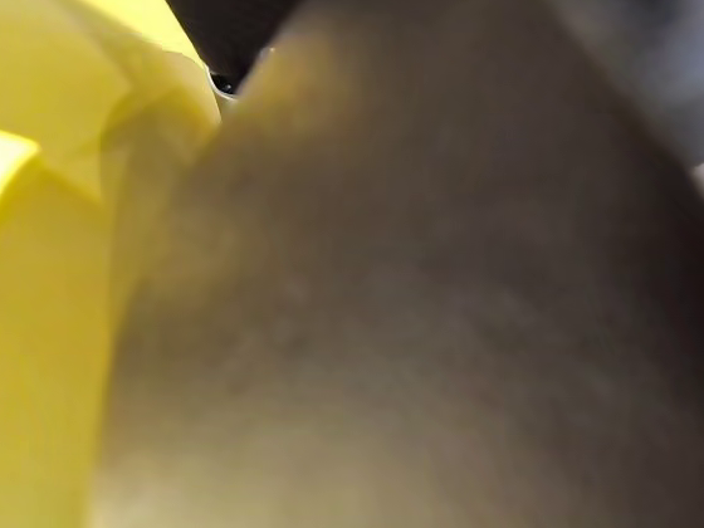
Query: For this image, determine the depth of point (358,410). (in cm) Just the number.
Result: 6.1
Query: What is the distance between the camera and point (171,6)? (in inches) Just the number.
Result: 2.8
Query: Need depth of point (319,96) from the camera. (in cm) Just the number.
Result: 7.6
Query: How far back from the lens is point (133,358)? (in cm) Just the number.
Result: 8.6
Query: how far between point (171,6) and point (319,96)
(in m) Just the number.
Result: 0.029
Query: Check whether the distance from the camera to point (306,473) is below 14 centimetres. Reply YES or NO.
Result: YES
